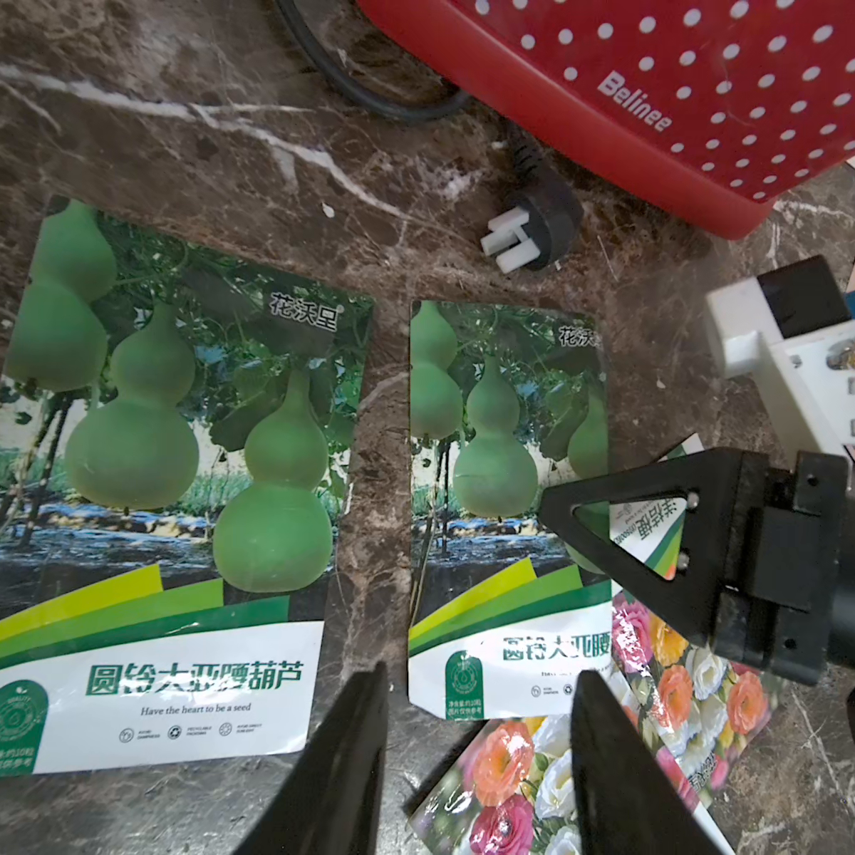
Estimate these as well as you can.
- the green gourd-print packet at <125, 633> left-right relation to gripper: left
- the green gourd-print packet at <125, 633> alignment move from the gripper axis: left by 119 mm; down by 44 mm
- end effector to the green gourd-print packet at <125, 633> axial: 53 mm
